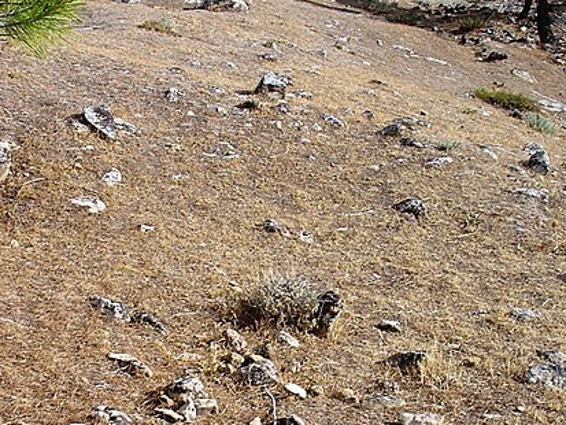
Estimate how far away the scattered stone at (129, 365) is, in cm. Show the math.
Edge pixels: (107, 353), (152, 375)
Actual size ≈ 38.5 cm
Apparent size = √((152 − 107)² + (375 − 353)²) = 50 px
Focal length ≈ 780 px
Distance = focal length × actual size / apparent size = 780 × 38.5 / 50 = 600.6 cm
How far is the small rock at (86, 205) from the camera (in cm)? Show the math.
Edge pixels: (71, 199), (105, 210)
Actual size ≈ 39.9 cm
Apparent size = √((105 − 71)² + (210 − 199)²) = 36 px
Distance = focal length × actual size / apparent size = 780 × 39.9 / 36 = 864.5 cm
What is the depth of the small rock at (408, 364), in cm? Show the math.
Edge pixels: (387, 360), (428, 361)
Actual size ≈ 33.3 cm
Apparent size = √((428 − 387)² + (361 − 360)²) = 41 px
Distance = focal length × actual size / apparent size = 780 × 33.3 / 41 = 633.5 cm
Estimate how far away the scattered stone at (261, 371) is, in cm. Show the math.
Edge pixels: (239, 370), (277, 371)
Actual size ≈ 29.1 cm
Apparent size = √((277 − 239)² + (371 − 370)²) = 38 px
Distance = focal length × actual size / apparent size = 780 × 29.1 / 38 = 597.3 cm
